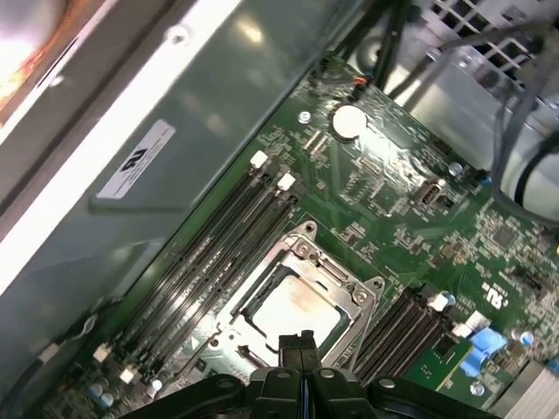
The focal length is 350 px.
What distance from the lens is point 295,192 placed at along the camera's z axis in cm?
19.9

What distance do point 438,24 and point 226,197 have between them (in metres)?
0.180

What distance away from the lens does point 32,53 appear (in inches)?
8.91

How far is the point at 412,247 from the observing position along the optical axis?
0.217 meters

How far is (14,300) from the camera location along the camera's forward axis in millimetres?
101

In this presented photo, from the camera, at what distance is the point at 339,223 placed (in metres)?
0.218

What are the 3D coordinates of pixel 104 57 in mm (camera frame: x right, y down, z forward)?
(-34, -31, 67)

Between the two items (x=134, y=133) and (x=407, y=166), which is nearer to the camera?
(x=134, y=133)

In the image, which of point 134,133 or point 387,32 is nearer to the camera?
point 134,133

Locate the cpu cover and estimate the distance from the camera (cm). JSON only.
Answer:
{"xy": [325, 263], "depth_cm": 21.2}

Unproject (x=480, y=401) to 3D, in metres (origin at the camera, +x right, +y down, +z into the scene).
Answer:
(0.130, 0.120, 0.219)

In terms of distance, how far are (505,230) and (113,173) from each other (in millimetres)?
227

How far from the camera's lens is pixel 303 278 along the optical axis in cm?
21.2

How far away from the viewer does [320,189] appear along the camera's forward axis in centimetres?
21.8

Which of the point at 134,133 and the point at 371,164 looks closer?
the point at 134,133

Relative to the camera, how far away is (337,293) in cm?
21.1

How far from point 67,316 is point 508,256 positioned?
0.835ft

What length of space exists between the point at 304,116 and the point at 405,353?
0.525 ft
